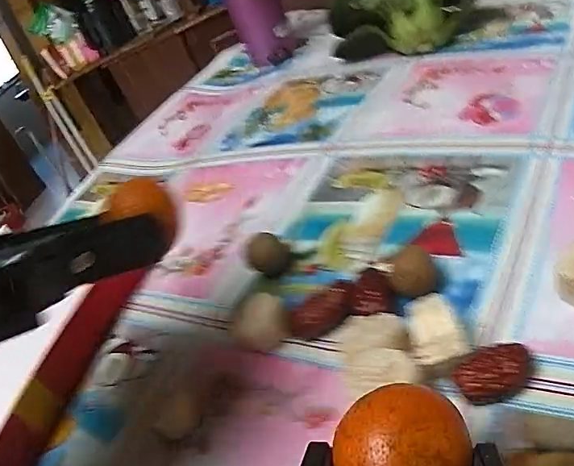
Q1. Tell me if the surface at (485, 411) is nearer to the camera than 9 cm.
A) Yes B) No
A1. B) No

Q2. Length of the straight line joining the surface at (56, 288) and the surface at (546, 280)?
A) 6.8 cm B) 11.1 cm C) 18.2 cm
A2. C) 18.2 cm

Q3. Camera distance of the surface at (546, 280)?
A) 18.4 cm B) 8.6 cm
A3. A) 18.4 cm

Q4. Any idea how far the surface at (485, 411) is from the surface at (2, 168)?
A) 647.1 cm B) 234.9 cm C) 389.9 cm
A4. C) 389.9 cm

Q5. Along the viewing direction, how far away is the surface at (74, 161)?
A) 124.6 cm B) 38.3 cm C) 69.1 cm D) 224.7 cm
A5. D) 224.7 cm

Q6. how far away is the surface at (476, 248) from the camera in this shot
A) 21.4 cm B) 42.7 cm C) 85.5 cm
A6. A) 21.4 cm

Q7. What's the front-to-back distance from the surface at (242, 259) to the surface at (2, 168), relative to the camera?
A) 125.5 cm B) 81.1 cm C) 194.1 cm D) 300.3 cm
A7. D) 300.3 cm

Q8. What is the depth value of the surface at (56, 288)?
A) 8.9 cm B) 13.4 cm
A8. B) 13.4 cm

